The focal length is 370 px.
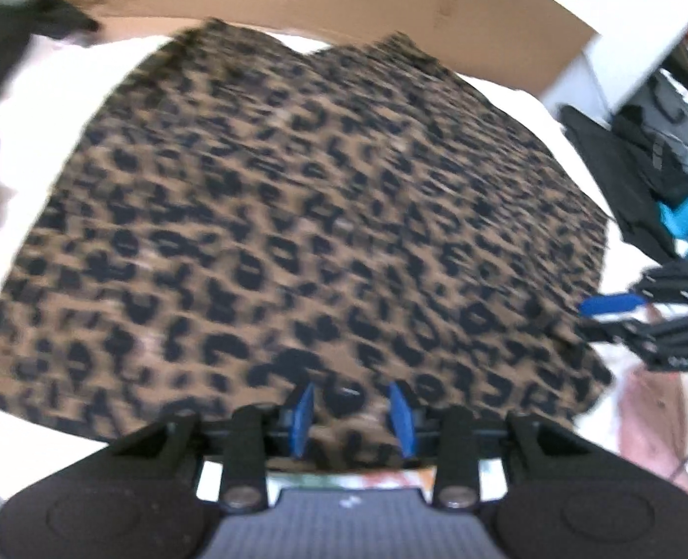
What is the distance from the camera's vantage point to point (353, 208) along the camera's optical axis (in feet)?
0.79

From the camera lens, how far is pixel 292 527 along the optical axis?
0.05 meters

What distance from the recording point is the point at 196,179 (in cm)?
20.6

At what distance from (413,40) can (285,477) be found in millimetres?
530

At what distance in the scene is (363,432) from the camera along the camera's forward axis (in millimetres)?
164

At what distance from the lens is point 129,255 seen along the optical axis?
0.17m

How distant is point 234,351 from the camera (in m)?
0.17

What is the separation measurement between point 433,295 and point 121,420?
19.1 cm

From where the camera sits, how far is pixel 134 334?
0.15 m

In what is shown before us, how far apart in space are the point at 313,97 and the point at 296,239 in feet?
0.52

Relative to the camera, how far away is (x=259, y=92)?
26.8cm

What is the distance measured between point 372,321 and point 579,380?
16.7 cm

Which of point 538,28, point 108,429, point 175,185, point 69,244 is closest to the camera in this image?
point 108,429

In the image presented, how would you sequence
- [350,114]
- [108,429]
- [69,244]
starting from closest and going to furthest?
[108,429] < [69,244] < [350,114]

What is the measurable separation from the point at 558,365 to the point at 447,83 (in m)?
0.37

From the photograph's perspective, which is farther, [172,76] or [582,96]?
[582,96]

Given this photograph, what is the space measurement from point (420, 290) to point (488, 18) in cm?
42.1

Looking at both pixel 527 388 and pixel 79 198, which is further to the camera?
pixel 527 388

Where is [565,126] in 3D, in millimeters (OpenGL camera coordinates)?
(380, 270, -495)

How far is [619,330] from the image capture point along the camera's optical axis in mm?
225

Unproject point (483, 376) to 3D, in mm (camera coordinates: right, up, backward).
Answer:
(87, -60, -205)

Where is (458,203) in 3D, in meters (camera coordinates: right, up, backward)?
(0.092, 0.062, -0.276)

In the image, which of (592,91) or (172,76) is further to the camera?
(592,91)
